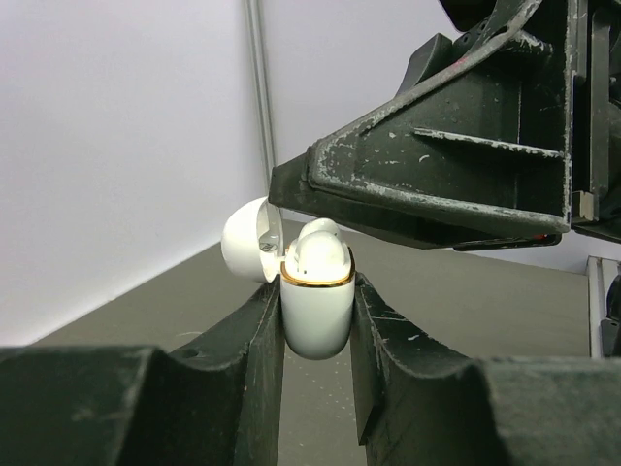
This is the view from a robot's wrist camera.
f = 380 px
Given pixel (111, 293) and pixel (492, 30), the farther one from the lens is pixel (111, 293).
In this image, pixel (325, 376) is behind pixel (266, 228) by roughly 0.352 m.
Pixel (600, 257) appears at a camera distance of 0.689 m.
